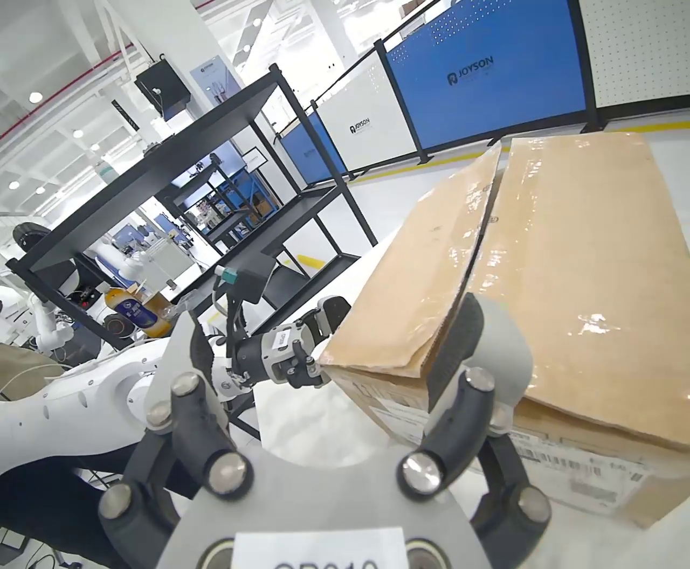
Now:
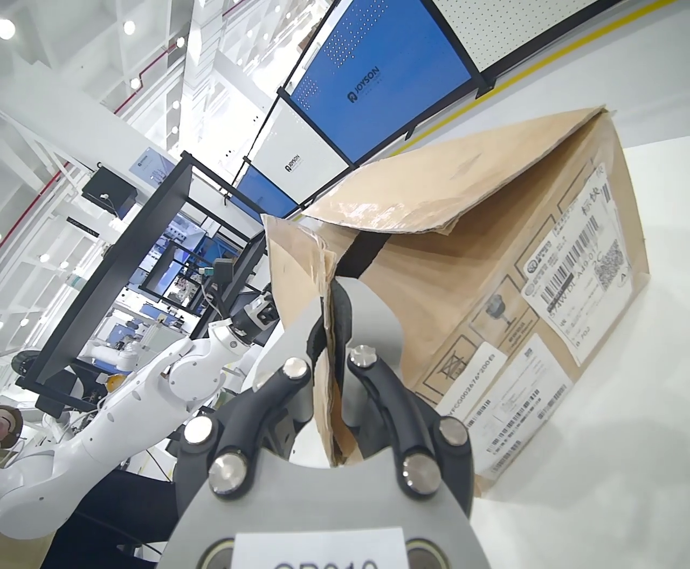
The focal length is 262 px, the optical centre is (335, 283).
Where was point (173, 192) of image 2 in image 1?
[239, 111]
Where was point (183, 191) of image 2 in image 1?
[250, 113]
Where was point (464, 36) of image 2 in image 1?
[597, 63]
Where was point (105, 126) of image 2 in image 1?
[184, 20]
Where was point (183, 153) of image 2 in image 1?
[273, 67]
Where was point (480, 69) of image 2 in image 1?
[598, 104]
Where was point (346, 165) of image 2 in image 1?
[414, 148]
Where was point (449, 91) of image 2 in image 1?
[555, 113]
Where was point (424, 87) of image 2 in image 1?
[530, 99]
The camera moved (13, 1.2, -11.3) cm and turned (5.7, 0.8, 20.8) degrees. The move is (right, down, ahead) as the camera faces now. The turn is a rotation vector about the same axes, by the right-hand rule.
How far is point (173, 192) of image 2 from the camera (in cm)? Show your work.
In image 1: (239, 111)
Lens distortion: too large to triangulate
Depth ≈ 84.2 cm
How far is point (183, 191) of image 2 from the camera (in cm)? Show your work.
In image 1: (250, 113)
Lens distortion: too large to triangulate
Depth ≈ 93.7 cm
